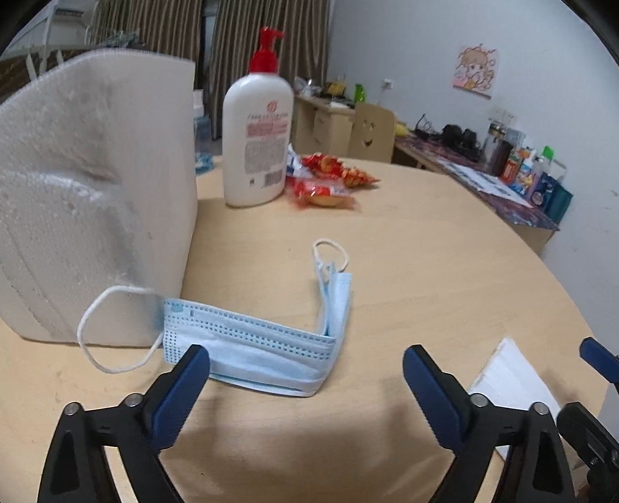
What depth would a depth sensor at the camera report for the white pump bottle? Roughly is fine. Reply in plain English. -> About 230 millimetres from the camera.
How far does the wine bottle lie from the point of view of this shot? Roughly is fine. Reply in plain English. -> This image doesn't seem to have a wine bottle in it.
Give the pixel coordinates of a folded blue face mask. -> (263, 339)
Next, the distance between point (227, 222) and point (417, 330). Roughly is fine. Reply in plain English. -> Around 200 millimetres.
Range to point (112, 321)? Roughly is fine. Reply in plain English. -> I'd say 106 millimetres.
